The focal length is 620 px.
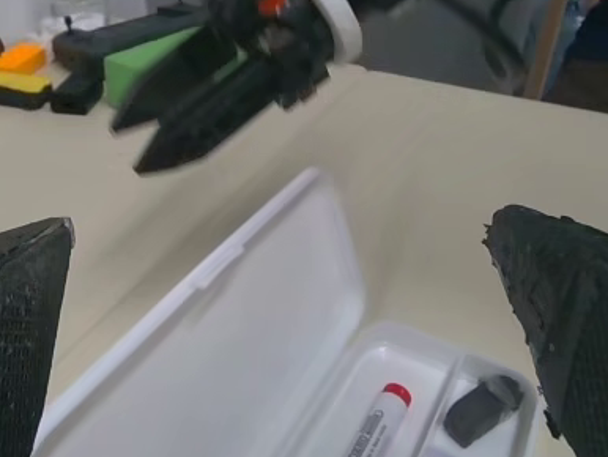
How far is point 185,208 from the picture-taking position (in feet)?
1.449

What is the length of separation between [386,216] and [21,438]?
1.252 ft

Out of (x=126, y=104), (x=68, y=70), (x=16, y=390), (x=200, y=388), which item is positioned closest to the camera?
(x=16, y=390)

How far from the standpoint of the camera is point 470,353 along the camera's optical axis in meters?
0.330

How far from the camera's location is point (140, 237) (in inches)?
16.17

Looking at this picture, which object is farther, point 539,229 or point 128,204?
point 128,204

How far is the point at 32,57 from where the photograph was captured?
640 millimetres

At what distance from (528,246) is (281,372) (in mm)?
208

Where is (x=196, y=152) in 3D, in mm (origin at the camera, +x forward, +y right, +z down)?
(267, -47, -33)

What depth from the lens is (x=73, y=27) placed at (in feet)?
2.237

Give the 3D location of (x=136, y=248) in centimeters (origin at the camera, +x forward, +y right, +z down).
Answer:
(40.1, -11.0, 1.3)

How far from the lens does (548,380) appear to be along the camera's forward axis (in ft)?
0.301

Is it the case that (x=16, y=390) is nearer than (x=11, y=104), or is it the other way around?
(x=16, y=390)

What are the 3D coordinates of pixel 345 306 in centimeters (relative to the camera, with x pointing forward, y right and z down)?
(33.2, 2.1, 4.0)

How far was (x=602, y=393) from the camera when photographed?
0.263 feet

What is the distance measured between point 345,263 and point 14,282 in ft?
0.851

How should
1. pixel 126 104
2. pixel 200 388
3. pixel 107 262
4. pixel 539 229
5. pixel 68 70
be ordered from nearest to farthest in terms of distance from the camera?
pixel 539 229, pixel 200 388, pixel 126 104, pixel 107 262, pixel 68 70

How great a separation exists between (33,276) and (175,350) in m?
0.153

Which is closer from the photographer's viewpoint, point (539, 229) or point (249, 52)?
point (539, 229)

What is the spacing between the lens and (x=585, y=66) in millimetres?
832

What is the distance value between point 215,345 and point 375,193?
25.1 cm

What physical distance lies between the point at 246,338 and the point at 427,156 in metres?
0.309

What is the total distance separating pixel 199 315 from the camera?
239 millimetres
